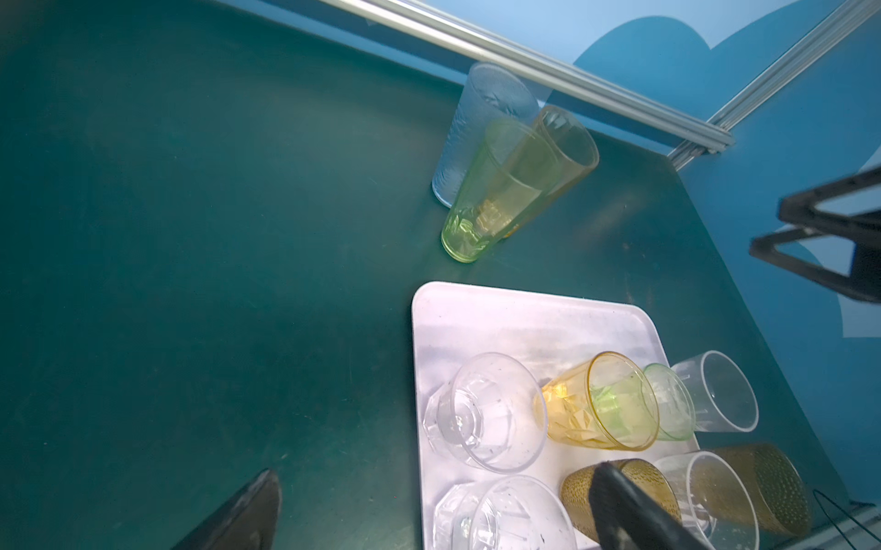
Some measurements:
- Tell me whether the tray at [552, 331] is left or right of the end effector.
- Right, as far as I can tell.
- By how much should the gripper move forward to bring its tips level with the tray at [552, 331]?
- 0.272 meters more.
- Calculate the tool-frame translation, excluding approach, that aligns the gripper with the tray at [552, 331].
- Shift 0.155 meters to the right and 0.119 meters down.
